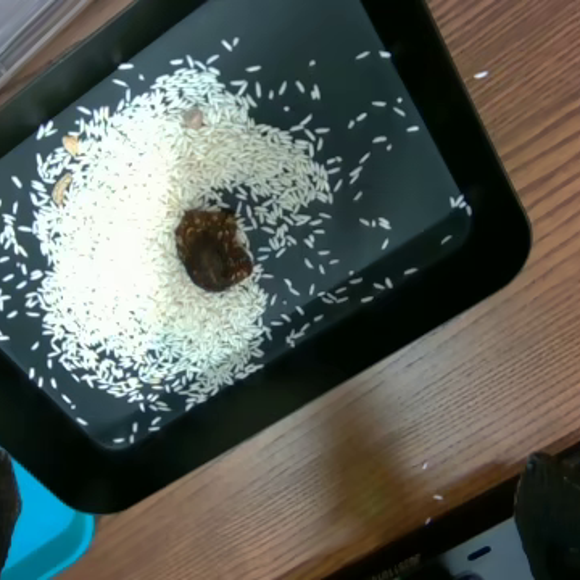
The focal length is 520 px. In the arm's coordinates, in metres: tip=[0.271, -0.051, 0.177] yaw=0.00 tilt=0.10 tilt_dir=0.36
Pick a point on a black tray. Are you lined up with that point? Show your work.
Black tray: pixel (102, 476)
Where the gripper would land: (234, 221)
Offset right in the picture ≈ -0.079 m
Offset up in the picture ≈ -0.148 m
Picture right, in the arm's axes = (cos(yaw), sin(yaw)) = (cos(0.00), sin(0.00)) = (1.000, 0.000)
Picture up, in the arm's axes = (-sin(yaw), cos(yaw)) = (0.000, 1.000)
Move = offset right · picture right + offset up · picture up = -0.079 · (1.000, 0.000) + (-0.148) · (0.000, 1.000) = (-0.079, -0.148) m
Goal = tip + move = (0.271, -0.051) + (-0.079, -0.148) = (0.192, -0.199) m
Length of the move = √((-0.079)² + (-0.148)²) = 0.168 m
Lined up (within 0.02 m)? 0.168 ≥ 0.02, so no
